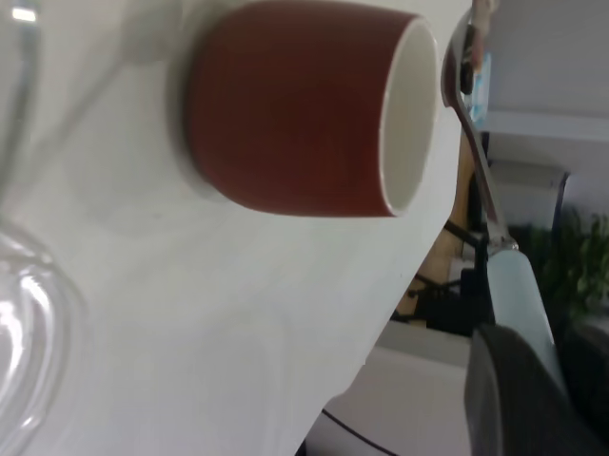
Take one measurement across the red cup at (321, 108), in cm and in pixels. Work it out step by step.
Real size ≈ 11.6 cm
Edges: (183, 101), (435, 114)
Size in the image = √((435 − 183)² + (114 − 101)²) = 252 px
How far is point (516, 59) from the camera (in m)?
1.403
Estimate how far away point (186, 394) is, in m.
0.290
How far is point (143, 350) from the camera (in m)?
0.253
